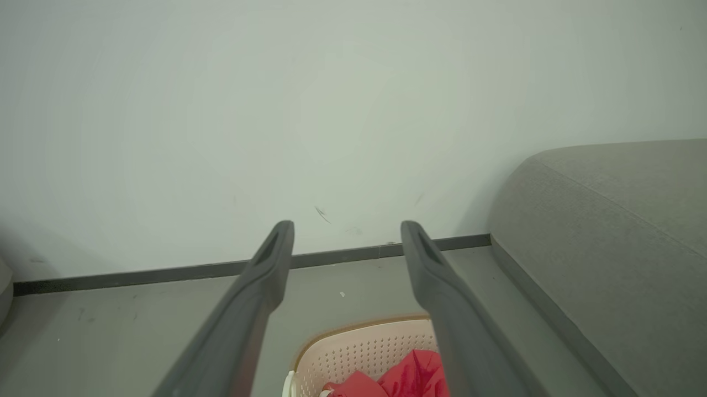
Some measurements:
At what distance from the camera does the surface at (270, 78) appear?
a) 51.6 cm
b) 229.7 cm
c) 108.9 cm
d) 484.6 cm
a
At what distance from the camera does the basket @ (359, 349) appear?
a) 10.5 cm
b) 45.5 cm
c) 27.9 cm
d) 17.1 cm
b
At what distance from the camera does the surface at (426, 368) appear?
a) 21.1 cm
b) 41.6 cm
b
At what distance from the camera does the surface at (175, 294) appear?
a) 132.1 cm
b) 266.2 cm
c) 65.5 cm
c
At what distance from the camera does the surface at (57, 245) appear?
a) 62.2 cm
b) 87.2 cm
a
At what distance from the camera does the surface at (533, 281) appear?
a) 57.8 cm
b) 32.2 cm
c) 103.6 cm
a
